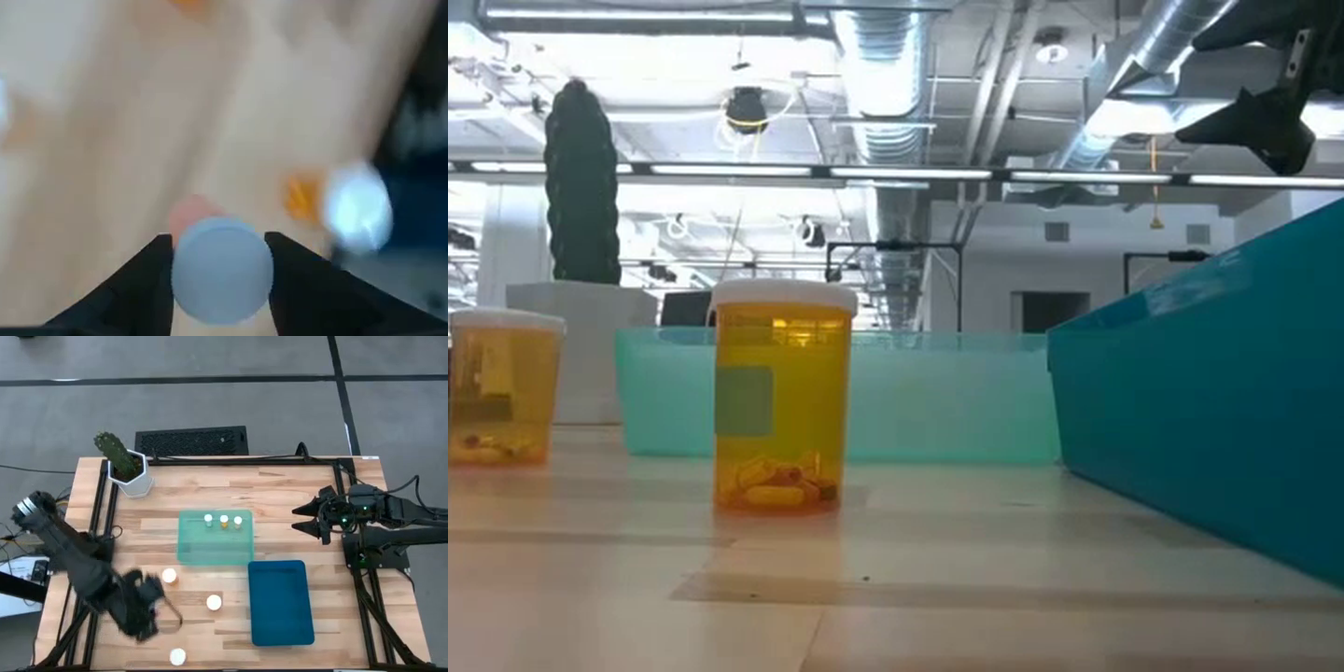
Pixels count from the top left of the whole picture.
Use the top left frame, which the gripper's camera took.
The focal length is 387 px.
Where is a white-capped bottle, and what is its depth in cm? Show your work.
Location: (222, 268)
Edges: (173, 260), (272, 260)
Size in pixels = 272 - 173 = 99 px
True size ≈ 2.3 cm
Distance from the camera = focal length × true size / size in pixels = 387 × 2.3 / 99 = 9.0 cm
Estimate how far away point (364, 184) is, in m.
0.244
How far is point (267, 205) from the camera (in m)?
0.304
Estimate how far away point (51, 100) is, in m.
0.262
